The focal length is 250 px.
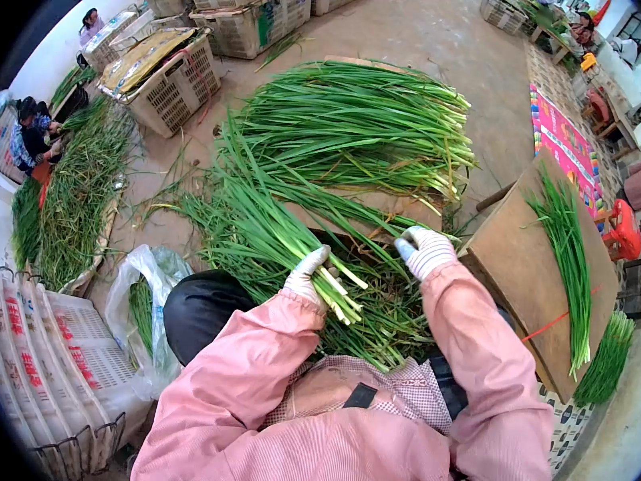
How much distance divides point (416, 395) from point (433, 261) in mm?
236

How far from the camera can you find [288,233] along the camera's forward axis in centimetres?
40.0

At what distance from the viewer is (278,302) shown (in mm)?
336

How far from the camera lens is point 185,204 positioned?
86.0 centimetres

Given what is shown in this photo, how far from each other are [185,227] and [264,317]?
682 mm

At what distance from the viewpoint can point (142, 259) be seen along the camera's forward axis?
0.666 m

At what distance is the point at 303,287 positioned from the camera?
0.343 metres

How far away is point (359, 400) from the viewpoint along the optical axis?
0.294 m

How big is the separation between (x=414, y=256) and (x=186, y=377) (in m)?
0.365

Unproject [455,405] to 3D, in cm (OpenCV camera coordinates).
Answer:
(22.8, 29.0, 30.9)

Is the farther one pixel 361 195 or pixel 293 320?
pixel 361 195

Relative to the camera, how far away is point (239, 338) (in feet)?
0.980

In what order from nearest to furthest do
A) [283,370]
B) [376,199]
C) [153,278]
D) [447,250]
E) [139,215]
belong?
1. [283,370]
2. [447,250]
3. [376,199]
4. [153,278]
5. [139,215]

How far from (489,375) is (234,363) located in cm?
32.1

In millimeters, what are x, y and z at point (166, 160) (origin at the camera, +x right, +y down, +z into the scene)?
(-723, -369, 939)

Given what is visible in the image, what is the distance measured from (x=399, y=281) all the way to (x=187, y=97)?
3.932 ft

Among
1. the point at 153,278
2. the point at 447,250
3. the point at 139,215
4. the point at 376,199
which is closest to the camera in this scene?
the point at 447,250

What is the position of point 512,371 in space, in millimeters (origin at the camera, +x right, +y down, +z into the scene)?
(229, 161, 199)

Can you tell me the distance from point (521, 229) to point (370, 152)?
36.7 centimetres

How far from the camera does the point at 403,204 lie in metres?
0.467

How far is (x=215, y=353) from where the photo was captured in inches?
10.97

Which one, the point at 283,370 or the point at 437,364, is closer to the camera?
the point at 283,370

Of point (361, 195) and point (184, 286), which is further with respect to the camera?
point (361, 195)
